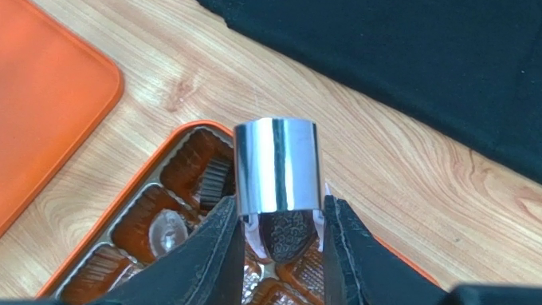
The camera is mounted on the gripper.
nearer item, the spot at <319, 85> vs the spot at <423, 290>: spot at <423, 290>
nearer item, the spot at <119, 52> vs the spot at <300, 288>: spot at <300, 288>
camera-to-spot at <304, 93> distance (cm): 36.1
